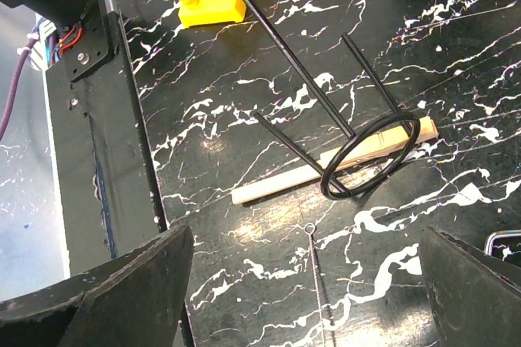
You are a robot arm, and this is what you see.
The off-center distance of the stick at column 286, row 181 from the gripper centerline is 1.6cm to the left.
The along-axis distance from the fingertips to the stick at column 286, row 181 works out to 13.1cm.
